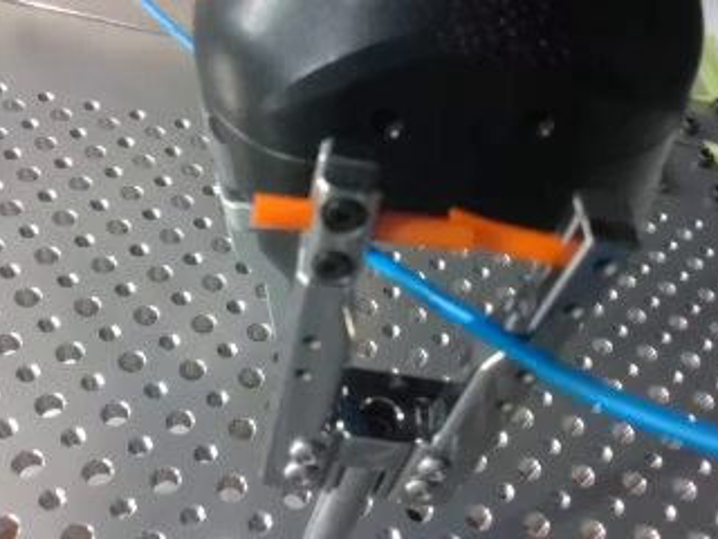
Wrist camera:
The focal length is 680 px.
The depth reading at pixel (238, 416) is 0.226 meters.
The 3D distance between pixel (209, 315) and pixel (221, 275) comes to 0.020 meters.
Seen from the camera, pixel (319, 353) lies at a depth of 0.081 meters.
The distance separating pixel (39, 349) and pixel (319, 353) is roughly 0.180 meters.
